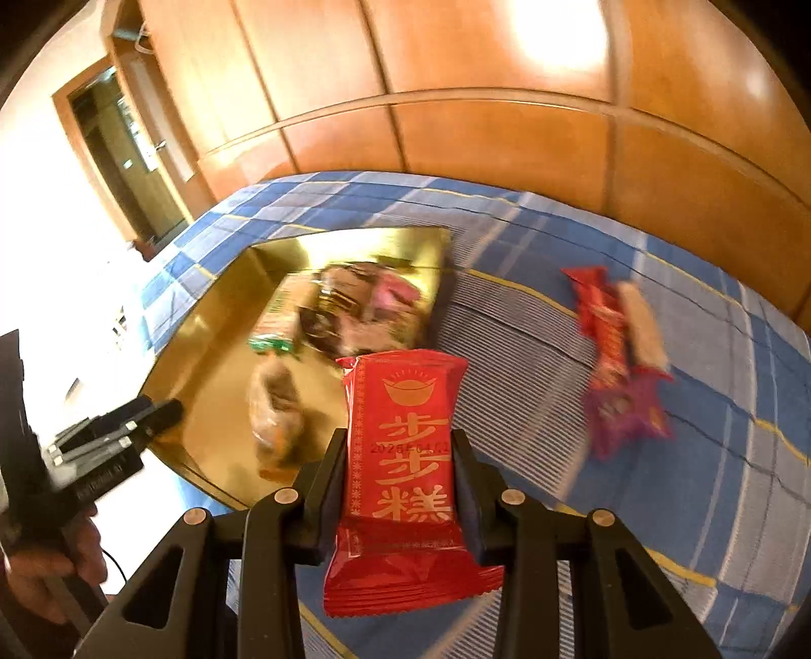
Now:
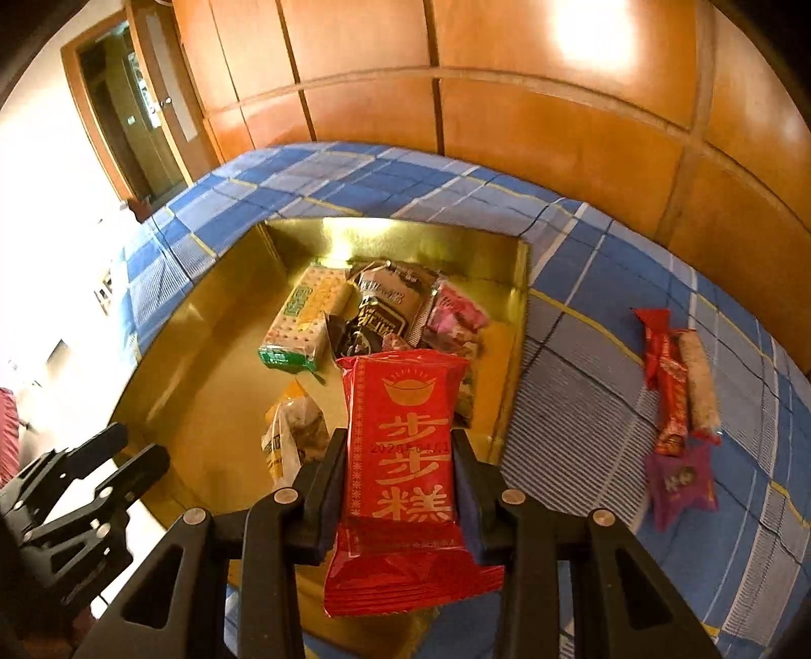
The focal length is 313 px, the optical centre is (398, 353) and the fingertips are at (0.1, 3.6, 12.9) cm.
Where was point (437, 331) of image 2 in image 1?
[382, 308]
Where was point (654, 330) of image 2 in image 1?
[585, 285]
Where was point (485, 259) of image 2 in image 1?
[428, 251]
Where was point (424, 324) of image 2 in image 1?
[373, 305]
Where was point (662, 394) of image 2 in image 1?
[595, 338]
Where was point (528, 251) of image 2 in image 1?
[453, 235]
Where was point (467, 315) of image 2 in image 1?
[403, 293]
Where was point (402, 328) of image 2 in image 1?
[357, 310]
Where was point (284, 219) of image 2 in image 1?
[267, 242]
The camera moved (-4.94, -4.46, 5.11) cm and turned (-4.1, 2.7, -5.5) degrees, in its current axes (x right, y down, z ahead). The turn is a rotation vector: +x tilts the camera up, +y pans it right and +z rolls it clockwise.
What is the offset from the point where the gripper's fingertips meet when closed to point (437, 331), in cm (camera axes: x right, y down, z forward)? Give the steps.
Same point in image 1: (382, 308)
Lens distortion: small
Without the rotation = (382, 308) rotated by (4.1, -2.7, 5.5) degrees = (372, 283)
Shift in x = 372 − 437 = -65 px
Pixels from centre = 372 − 398 = -26 px
Depth = (focal length × move right − pixels from centre × move ahead) / shift = (313 × (-4.94) − (-26) × 5.11) / (-65) = (-1546.22 − (-132.86)) / (-65) = -1413.36 / (-65) = 21.7 cm
Right of the camera = (x − centre x) × depth / focal length = (437 − 398) × 21.7 / 313 = 2.7 cm
Down from the camera = (y − centre y) × depth / focal length = (331 − 353) × 21.7 / 313 = -1.5 cm
Offset = (right, down, depth) − fingertips = (2.7, -1.5, 21.7) − (0.1, 3.6, 12.9) = (2.6, -5.1, 8.8) cm
If I closed now, would that point be between the fingertips? no
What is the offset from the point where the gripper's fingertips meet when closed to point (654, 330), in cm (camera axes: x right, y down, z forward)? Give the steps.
Same point in image 1: (585, 285)
Lens distortion: too large to triangulate
Estimated depth ≈ 19.3 cm
Right of the camera ≈ 21.0 cm
Down from the camera ≈ -1.9 cm
Offset = (right, down, depth) − fingertips = (21.0, -1.9, 19.3) − (0.1, 3.6, 12.9) = (20.9, -5.5, 6.4) cm
If I closed now, would that point be between the fingertips? no
